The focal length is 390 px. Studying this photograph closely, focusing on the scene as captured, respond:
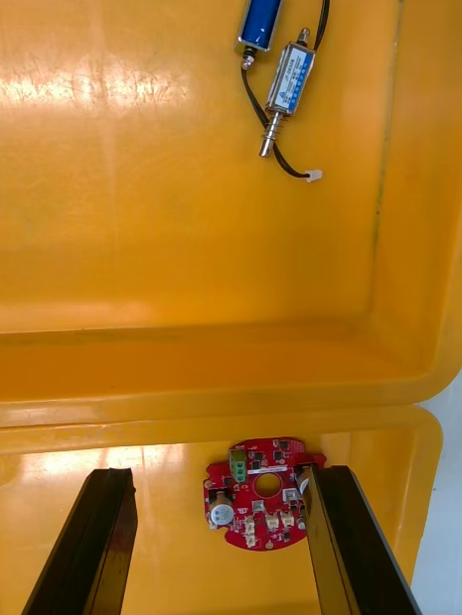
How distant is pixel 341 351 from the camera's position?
0.712 ft

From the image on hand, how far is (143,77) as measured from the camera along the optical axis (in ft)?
0.629

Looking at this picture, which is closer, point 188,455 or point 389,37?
point 389,37

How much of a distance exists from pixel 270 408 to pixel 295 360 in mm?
31

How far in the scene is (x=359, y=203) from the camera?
0.225m

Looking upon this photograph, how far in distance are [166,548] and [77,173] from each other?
0.922 ft

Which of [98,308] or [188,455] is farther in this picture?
[188,455]

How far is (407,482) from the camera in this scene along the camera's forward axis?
0.711ft

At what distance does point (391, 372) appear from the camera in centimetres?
19.7

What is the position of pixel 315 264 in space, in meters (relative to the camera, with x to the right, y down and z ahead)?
(0.051, -0.026, 0.236)

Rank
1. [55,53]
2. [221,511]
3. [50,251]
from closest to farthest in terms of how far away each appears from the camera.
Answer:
[55,53], [50,251], [221,511]

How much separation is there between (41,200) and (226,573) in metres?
0.316

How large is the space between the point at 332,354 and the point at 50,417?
14.6cm

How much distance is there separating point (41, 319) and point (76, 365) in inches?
1.89

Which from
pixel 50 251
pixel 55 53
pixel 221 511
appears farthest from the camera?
pixel 221 511

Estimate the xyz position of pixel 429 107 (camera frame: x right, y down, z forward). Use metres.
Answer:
(0.092, -0.093, 0.179)

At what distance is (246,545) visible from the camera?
0.940 feet

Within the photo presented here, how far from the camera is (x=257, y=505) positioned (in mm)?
283

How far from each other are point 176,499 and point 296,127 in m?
0.263

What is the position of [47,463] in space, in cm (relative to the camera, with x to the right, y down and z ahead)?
(-12.7, 10.8, 26.9)

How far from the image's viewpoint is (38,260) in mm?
220

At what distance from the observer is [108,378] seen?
0.194 meters

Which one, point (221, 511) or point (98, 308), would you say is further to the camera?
point (221, 511)
